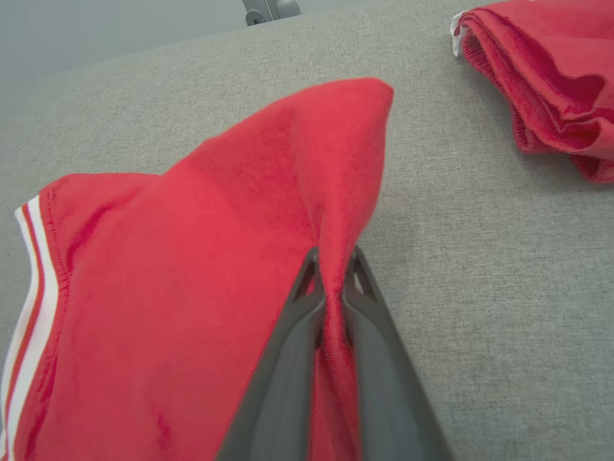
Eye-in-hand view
Along the viewing direction, how far away is the point at (x=537, y=328) (mm)? Answer: 136 millimeters
What's the spatial distance between the point at (x=435, y=346) and the point at (x=537, y=328) (mm)? Answer: 47 millimeters
Tell me how far into the scene the point at (x=435, y=346) sits, measured from the camera. (in mm) Answer: 142 millimeters
What distance separates the point at (x=47, y=20) from the camera (mm)? Answer: 567 millimeters
How far apart are the point at (x=47, y=20) and the point at (x=87, y=72) in real space, point to point (mm)? Answer: 404 millimeters
What is the distance between the point at (x=148, y=164) and the point at (x=140, y=240), measured point to point (mm)? Answer: 91 millimeters
camera to the point at (x=87, y=72) longer than camera to the point at (x=605, y=393)? Answer: yes
Which object, the point at (x=148, y=164) or the point at (x=140, y=240), has more distance to the camera? Answer: the point at (x=148, y=164)
